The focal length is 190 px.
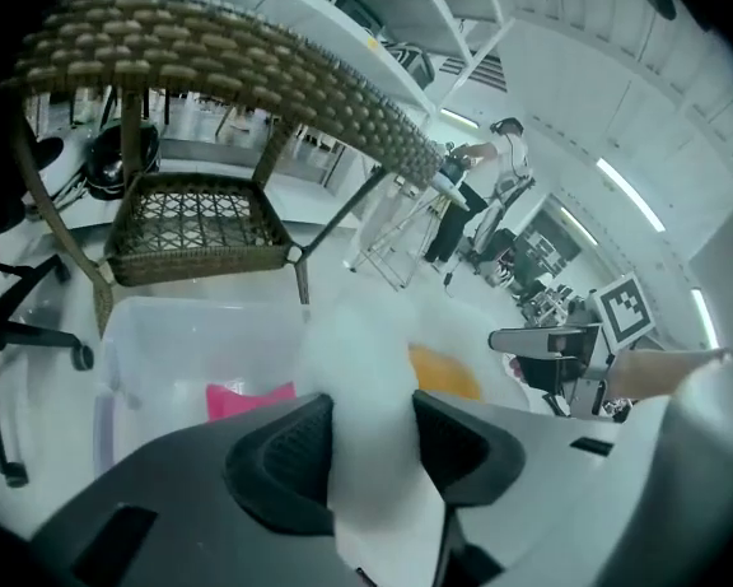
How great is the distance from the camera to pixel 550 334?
14.7cm

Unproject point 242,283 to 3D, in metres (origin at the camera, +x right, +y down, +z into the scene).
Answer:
(-0.497, -0.044, 0.697)

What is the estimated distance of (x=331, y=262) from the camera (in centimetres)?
111.2

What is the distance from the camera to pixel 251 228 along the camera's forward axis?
436 millimetres

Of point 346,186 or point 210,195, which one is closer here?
point 210,195

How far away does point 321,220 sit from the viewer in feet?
3.449

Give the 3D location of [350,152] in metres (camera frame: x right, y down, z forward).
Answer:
(-0.133, -1.130, 1.341)

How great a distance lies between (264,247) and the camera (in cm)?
37.1

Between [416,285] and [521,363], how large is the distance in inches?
54.24

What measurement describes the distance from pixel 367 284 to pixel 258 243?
79.2cm

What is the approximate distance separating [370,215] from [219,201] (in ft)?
3.191

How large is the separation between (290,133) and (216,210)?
325 mm

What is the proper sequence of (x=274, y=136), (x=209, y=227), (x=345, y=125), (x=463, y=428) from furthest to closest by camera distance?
(x=274, y=136)
(x=209, y=227)
(x=345, y=125)
(x=463, y=428)

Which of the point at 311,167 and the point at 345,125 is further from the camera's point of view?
the point at 311,167

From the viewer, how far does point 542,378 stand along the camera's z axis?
0.175 m

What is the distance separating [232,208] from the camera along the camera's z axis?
45.1 cm

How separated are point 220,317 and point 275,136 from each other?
562mm

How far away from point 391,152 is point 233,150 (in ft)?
4.336

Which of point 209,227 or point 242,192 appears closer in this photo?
point 209,227

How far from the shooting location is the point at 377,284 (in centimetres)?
122.3

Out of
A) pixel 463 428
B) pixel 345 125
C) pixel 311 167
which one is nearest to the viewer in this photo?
pixel 463 428

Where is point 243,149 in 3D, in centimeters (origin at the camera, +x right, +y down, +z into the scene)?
(-78.6, -92.3, 94.9)

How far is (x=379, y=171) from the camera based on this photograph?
285 millimetres
